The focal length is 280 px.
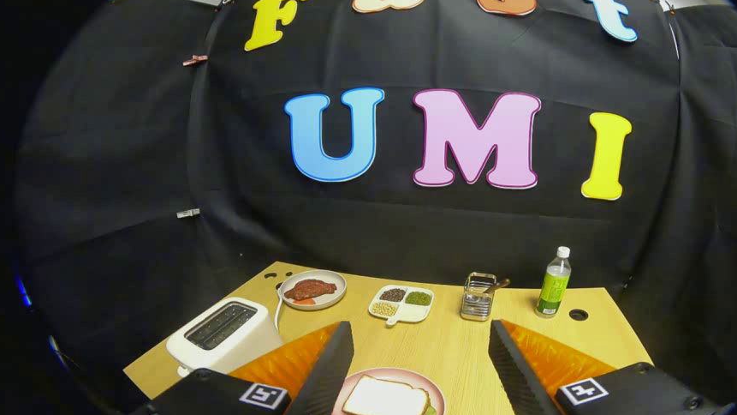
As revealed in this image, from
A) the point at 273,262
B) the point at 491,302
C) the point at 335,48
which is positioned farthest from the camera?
the point at 273,262

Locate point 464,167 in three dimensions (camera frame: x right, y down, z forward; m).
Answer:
(0.255, -0.125, 0.717)

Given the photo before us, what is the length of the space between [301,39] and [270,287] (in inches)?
36.48

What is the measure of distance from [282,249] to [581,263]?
3.437 feet

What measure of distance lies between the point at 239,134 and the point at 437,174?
74.4 cm

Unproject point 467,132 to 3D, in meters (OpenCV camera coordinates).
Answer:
(0.256, -0.232, 0.687)

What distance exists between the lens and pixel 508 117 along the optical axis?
638 mm

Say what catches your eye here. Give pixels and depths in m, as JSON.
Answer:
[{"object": "wooden table", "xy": [460, 358], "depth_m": 0.471}, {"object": "divided dish", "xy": [400, 303], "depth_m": 0.691}, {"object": "white toaster", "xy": [220, 334], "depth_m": 0.380}, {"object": "pink plate", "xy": [433, 402], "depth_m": 0.346}, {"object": "metal holder", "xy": [478, 298], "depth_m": 0.585}, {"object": "green bottle", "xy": [553, 285], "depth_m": 0.515}]

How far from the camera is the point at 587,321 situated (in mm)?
481

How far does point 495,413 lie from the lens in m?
0.309

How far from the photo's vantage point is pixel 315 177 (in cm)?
88.2

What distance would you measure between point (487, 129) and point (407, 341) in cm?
63.7

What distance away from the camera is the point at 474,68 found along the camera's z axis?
63.4 cm

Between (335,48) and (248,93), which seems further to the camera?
(248,93)

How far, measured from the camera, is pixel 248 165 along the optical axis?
0.971 metres

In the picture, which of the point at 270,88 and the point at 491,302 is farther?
the point at 270,88

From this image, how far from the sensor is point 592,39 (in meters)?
0.474

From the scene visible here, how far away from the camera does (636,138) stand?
512 mm
